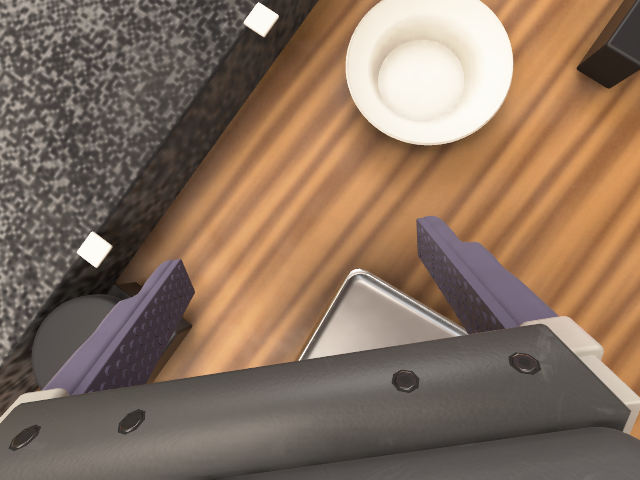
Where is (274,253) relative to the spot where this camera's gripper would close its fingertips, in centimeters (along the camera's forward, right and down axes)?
(8.2, -2.4, 0.2)

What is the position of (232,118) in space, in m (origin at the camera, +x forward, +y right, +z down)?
(0.240, -0.066, -0.092)

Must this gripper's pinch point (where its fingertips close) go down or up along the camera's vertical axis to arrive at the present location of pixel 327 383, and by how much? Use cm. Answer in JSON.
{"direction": "down", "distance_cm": 1.8}

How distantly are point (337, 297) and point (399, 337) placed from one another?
0.205 feet

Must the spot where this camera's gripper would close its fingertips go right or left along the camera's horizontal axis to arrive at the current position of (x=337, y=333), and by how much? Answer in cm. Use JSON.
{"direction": "right", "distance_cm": 2.2}

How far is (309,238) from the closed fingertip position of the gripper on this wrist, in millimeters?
82

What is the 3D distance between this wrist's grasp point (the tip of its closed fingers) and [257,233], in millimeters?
93

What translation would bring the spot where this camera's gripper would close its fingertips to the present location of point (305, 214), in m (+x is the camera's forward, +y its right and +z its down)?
(0.083, -0.002, -0.027)

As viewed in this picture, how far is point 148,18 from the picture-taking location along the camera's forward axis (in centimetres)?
19.7

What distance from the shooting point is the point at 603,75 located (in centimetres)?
22.1

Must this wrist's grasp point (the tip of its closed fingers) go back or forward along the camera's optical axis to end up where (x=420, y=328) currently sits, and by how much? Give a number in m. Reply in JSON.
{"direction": "forward", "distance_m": 0.070}

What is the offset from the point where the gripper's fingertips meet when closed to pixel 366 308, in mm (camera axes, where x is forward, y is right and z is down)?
(73, 42, 41)

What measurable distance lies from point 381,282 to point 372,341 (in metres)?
0.054

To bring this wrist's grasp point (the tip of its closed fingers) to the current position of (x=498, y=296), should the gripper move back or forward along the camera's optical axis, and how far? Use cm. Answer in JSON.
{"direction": "back", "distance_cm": 6.3}

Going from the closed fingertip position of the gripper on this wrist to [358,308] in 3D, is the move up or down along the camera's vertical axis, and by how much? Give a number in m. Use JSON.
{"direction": "down", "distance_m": 0.041}

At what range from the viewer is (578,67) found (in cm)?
22.7

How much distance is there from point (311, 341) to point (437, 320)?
3.58 inches

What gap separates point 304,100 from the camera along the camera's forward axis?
0.787 ft

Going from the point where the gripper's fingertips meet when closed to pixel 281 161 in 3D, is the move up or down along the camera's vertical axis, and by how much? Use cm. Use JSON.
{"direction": "up", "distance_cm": 6.7}

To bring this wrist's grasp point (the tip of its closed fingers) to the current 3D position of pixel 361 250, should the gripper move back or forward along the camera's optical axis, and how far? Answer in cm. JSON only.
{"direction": "forward", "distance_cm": 7.9}
